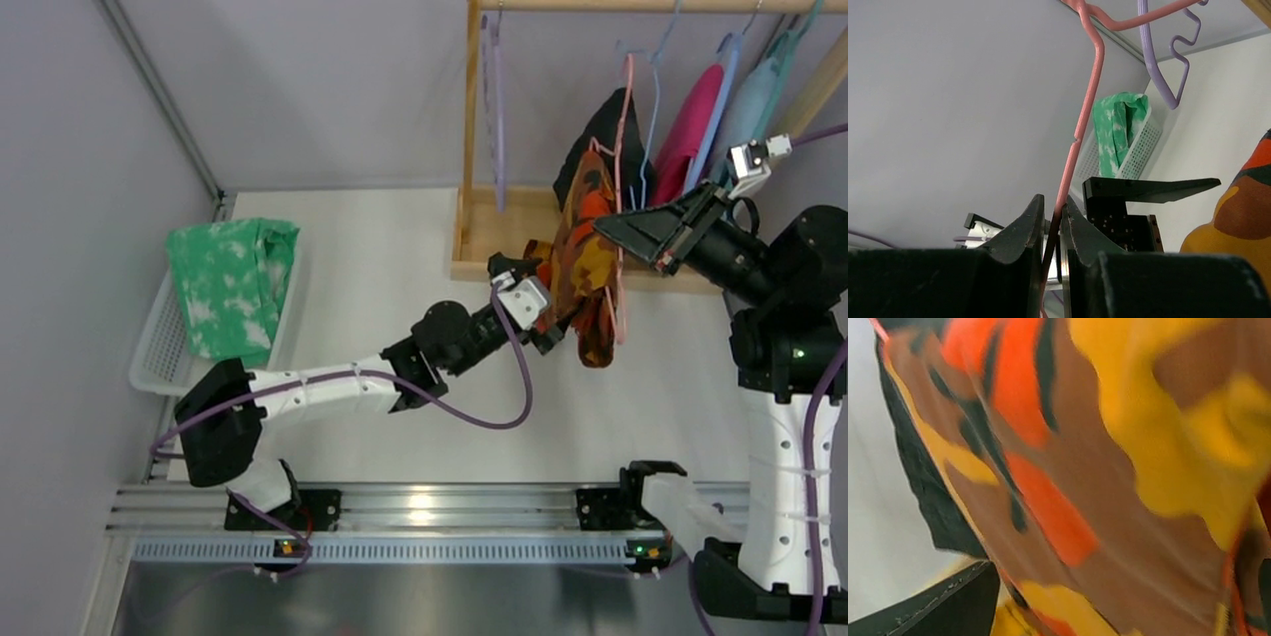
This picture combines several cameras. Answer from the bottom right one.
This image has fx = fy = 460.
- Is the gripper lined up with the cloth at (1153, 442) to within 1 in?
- No
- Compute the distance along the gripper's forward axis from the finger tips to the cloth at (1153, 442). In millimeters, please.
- 10 mm
